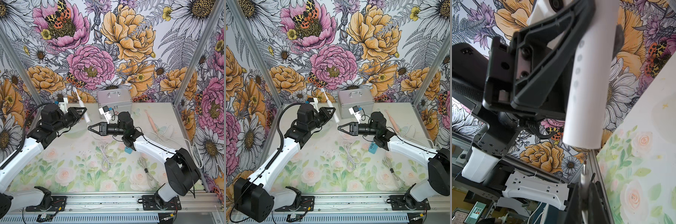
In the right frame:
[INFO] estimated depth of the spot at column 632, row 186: 352 millimeters
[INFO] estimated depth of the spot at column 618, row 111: 604 millimeters
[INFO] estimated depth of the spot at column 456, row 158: 635 millimeters
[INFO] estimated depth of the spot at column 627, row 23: 492 millimeters
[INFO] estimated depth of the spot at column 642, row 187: 319 millimeters
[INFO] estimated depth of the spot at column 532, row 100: 112 millimeters
